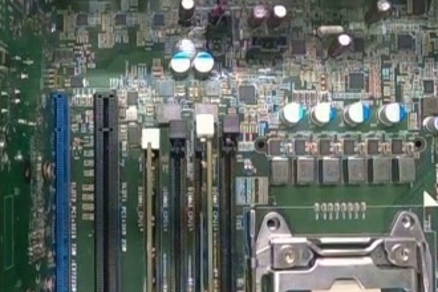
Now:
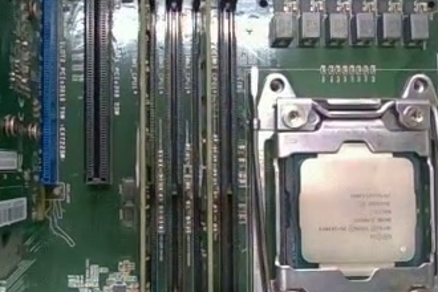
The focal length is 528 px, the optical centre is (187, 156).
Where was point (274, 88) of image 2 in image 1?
[270, 225]
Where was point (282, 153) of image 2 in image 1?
[277, 291]
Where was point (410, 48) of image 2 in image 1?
[398, 185]
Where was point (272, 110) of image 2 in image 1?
[269, 249]
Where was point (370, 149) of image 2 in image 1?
[360, 285]
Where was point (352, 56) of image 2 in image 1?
[344, 194]
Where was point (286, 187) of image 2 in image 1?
out of view
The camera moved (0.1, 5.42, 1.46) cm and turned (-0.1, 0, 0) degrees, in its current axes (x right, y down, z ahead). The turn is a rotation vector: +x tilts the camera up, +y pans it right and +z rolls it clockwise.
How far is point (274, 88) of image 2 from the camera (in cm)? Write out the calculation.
Same point in image 1: (270, 225)
Lens distortion: small
Corrected for the turn = (270, 225) rotated by (0.1, 0, 0) degrees = (270, 224)
Parallax in y = 224 - 88 = 136 px
Pixels from centre = 224 - 156 = 68 px
Depth = (focal length · move down - pixels from centre · move ahead) / parallax = (528 · 5.42 - 68 · 1.46) / 136 = (2861.76 - 99.28) / 136 = 2762.48 / 136 = 20.3 cm
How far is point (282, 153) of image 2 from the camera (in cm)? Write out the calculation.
Same point in image 1: (277, 291)
Lens distortion: small
Corrected for the turn = (277, 291) rotated by (0.1, 0, 0) degrees = (277, 290)
Parallax in y = 290 - 153 = 137 px
Pixels from centre = 290 - 156 = 134 px
Depth = (focal length · move down - pixels from centre · move ahead) / parallax = (528 · 5.42 - 134 · 1.46) / 137 = (2861.76 - 195.64) / 137 = 2666.12 / 137 = 19.5 cm
